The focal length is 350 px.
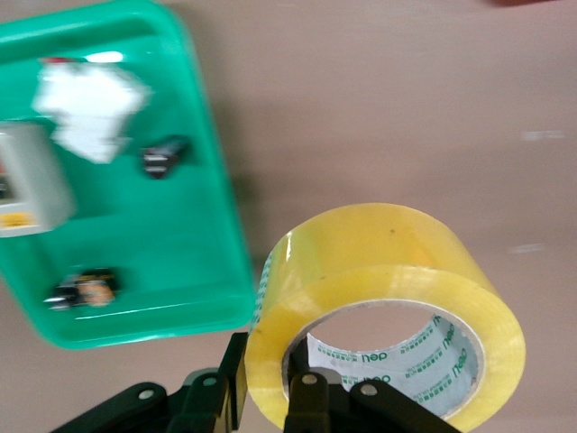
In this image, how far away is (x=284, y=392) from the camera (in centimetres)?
14.1

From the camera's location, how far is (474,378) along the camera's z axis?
13.8cm

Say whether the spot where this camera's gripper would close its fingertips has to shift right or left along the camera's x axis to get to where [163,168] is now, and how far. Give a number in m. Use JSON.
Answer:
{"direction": "left", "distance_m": 0.098}

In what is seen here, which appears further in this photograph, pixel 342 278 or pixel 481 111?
pixel 481 111

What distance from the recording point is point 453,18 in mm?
295

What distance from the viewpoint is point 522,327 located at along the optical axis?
43.5 cm

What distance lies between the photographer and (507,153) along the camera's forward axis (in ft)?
1.12

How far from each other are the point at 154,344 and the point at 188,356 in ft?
0.16

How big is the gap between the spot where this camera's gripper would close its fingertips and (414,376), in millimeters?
73

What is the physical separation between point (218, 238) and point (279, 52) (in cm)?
19.7

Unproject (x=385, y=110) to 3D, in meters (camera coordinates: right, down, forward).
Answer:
(0.088, -0.103, 0.327)

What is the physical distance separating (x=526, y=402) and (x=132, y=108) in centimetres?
61.8

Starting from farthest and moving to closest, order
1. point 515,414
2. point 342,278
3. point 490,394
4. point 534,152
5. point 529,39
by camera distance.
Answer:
point 515,414
point 534,152
point 529,39
point 490,394
point 342,278

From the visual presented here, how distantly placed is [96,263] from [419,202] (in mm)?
367

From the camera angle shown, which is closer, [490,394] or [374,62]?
[490,394]

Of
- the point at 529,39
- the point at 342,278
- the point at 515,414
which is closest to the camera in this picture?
the point at 342,278

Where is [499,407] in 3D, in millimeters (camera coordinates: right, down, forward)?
(86, 77, 142)

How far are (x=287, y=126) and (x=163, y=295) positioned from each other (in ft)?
0.81

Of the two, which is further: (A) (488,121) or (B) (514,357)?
(A) (488,121)

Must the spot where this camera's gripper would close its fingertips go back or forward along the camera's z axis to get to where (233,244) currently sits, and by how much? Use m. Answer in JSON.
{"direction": "forward", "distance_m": 0.190}

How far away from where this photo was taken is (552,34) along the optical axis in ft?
0.98

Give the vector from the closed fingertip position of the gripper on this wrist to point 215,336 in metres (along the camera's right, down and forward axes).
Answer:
(-0.087, 0.086, 0.282)

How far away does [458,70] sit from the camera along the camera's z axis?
0.31 m

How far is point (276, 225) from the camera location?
0.38m

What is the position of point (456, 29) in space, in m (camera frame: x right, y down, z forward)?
(0.142, -0.164, 0.298)

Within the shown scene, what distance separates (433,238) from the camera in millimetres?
132

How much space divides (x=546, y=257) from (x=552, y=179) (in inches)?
3.72
